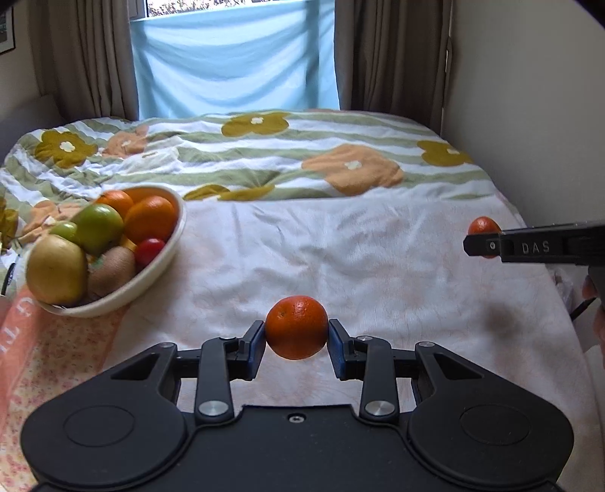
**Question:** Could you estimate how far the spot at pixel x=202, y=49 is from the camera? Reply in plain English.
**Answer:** Depth: 110.5 cm.

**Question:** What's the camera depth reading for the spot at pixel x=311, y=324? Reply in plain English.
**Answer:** Looks like 12.4 cm.

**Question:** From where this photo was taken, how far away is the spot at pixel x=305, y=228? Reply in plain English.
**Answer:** The spot at pixel x=305, y=228 sits about 29.4 cm away.

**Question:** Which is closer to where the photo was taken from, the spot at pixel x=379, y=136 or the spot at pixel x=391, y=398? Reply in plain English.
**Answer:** The nearer one is the spot at pixel x=391, y=398.

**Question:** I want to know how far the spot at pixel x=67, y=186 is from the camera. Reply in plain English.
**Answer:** Depth: 76.9 cm.

